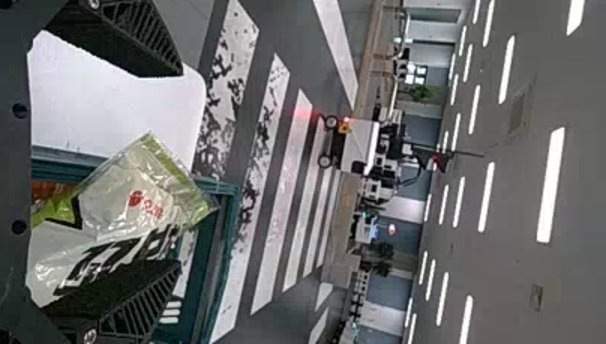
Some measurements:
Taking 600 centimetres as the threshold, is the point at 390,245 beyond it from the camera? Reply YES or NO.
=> YES
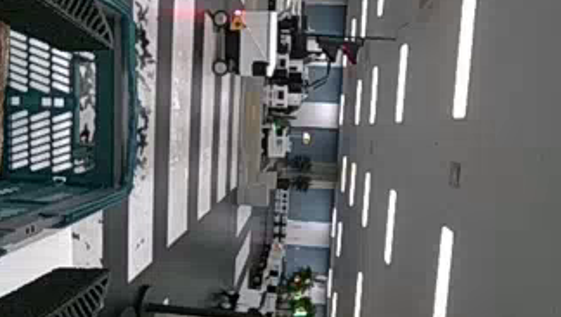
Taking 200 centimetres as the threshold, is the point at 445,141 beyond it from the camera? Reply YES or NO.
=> YES
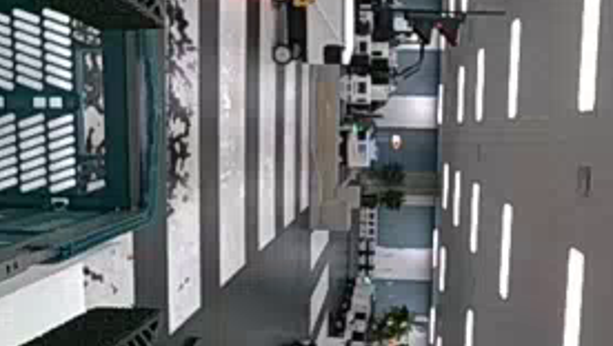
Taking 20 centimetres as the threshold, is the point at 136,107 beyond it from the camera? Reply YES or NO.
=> YES
